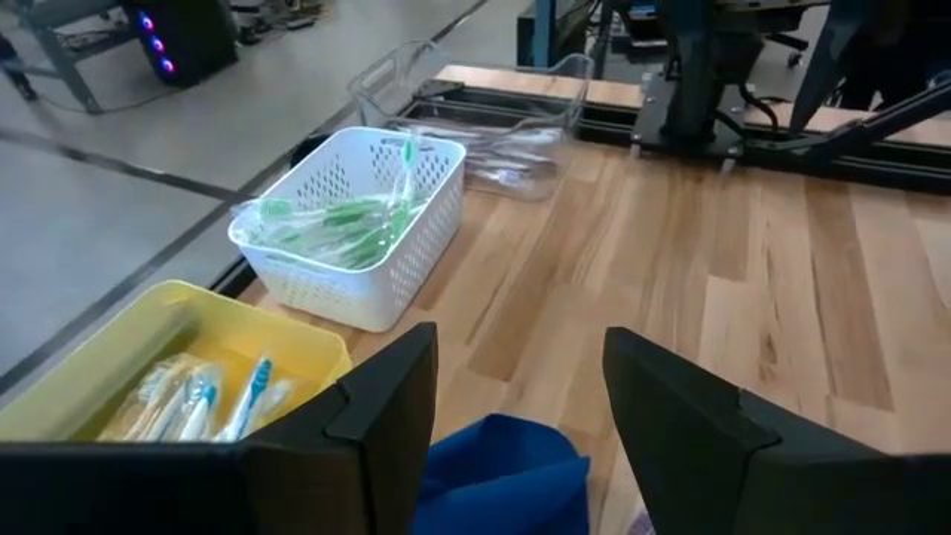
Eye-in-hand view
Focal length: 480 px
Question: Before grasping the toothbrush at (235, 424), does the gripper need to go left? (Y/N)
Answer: Y

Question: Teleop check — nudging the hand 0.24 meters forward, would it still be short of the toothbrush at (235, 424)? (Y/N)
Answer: N

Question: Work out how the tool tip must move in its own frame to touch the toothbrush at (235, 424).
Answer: left: 0.174 meters / down: 0.151 meters / forward: 0.170 meters

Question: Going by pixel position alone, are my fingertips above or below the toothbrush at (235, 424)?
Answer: above

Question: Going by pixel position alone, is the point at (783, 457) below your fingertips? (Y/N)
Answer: Y

